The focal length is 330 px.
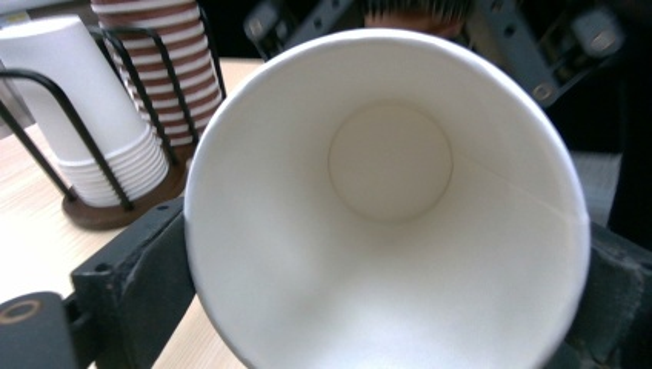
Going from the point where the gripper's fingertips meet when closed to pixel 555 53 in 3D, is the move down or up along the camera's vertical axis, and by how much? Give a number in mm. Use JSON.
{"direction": "up", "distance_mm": 49}

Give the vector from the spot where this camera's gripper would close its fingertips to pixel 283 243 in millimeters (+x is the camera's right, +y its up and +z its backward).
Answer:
(-21, -8, 31)

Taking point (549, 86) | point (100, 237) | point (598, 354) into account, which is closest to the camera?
point (598, 354)

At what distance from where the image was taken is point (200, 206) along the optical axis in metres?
0.064

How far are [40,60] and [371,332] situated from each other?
0.842ft

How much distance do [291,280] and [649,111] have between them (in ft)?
1.269

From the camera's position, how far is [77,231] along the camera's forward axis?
0.891 ft

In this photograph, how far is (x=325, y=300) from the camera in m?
0.081

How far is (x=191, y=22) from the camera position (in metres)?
0.297

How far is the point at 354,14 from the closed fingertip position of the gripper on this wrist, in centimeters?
7.3

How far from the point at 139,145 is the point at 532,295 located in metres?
0.285

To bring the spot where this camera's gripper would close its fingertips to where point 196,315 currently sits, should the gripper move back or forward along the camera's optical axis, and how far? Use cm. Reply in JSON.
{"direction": "forward", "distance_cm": 8.6}

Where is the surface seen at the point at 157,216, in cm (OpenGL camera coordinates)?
(-3.3, -0.6, -6.6)

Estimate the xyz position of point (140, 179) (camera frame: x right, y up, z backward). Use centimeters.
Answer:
(-15.1, 0.4, -27.3)

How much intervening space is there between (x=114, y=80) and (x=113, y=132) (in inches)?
1.57

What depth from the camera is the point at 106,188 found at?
26.1 centimetres

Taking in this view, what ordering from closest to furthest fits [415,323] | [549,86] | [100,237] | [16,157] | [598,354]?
1. [598,354]
2. [415,323]
3. [549,86]
4. [100,237]
5. [16,157]

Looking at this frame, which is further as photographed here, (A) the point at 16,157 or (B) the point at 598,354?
(A) the point at 16,157

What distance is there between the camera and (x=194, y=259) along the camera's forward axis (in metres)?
0.065

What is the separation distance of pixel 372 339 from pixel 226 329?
0.107 feet

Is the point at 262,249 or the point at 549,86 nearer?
the point at 262,249

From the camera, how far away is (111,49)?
0.900 feet

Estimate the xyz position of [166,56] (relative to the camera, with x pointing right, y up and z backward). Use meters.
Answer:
(-0.135, 0.110, -0.284)

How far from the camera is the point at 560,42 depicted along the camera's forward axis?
107mm

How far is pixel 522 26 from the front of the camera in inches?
4.24

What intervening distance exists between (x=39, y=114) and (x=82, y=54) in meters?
0.052
